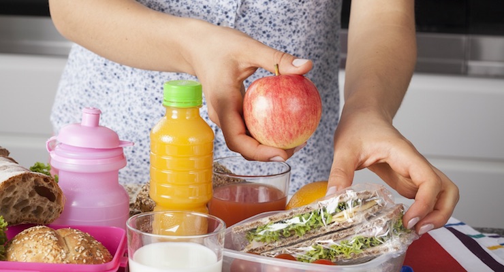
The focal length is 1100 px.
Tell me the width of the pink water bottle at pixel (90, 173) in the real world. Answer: The pink water bottle at pixel (90, 173) is approximately 6.7 cm in width.
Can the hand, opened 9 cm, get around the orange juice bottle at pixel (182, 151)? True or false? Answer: True.
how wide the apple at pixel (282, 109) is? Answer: The width of the apple at pixel (282, 109) is 7.8 cm.
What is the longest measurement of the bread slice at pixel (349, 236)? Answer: The span of the bread slice at pixel (349, 236) along its longest direction is 14.0 cm.
